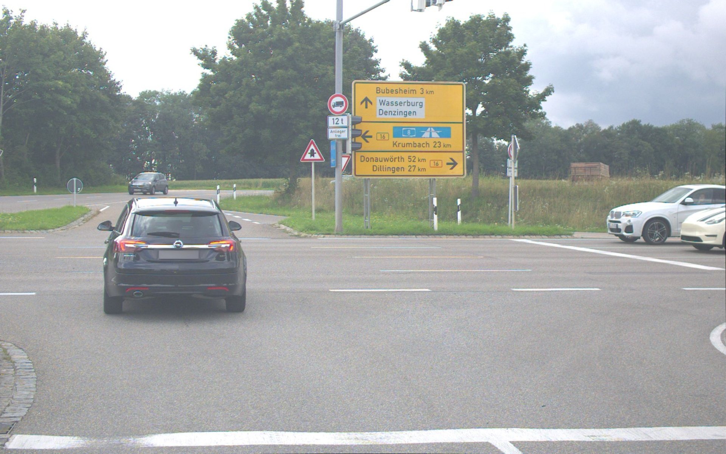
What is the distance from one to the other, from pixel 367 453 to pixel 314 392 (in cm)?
251

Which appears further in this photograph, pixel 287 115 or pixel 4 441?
pixel 287 115

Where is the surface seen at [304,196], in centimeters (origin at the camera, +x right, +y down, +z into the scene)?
(-292, -134, 6722)

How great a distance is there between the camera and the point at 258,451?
26.7 ft

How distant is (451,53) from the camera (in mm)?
55448

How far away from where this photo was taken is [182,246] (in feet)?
51.8

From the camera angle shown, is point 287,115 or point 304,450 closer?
point 304,450

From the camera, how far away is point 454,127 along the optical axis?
3822cm

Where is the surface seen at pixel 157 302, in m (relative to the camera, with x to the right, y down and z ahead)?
(-2.58, 1.00, 16.42)

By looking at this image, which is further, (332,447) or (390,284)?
(390,284)

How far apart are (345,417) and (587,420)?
1749 mm

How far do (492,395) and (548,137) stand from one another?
149 ft

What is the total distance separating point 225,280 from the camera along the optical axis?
1575 centimetres

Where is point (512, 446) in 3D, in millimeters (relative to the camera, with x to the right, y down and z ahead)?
(985, 1443, 8402)

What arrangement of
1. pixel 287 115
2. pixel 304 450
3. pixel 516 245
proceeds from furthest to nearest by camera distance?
1. pixel 287 115
2. pixel 516 245
3. pixel 304 450

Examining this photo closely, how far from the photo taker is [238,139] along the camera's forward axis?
224 feet

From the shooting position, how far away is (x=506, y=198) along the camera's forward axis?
5511 centimetres

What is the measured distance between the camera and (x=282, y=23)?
224 ft

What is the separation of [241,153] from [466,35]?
16784mm

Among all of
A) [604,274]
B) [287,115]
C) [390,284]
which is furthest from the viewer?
[287,115]

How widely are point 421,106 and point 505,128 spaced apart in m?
16.5

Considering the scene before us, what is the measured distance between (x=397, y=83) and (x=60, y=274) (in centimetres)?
1742

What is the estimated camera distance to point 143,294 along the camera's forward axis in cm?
1550
